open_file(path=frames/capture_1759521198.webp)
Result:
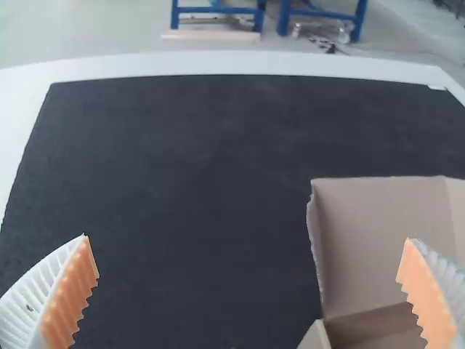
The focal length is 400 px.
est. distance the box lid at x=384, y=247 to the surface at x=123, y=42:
289.9 cm
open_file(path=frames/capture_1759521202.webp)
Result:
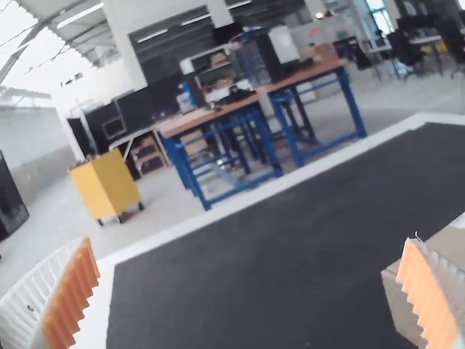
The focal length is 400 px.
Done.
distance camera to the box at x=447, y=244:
37.1 cm
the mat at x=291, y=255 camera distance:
67.1 cm
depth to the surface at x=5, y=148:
707.8 cm
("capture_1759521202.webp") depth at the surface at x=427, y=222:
58.2 cm
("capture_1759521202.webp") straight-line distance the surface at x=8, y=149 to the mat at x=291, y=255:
838.8 cm
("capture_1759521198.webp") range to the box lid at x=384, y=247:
34.3 cm
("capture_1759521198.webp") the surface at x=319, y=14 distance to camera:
308.6 cm
